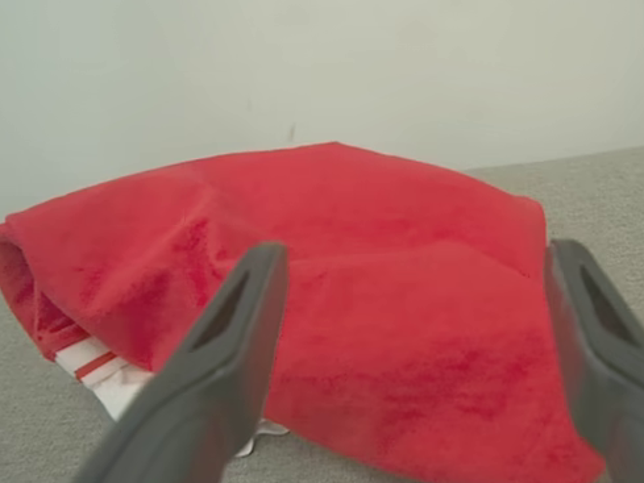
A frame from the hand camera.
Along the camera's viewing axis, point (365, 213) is 26.9 cm out.
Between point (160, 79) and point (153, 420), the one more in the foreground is point (153, 420).
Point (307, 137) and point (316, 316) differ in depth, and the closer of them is point (316, 316).
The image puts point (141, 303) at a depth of 25.0 cm.
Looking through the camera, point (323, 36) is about 60.5 cm away.
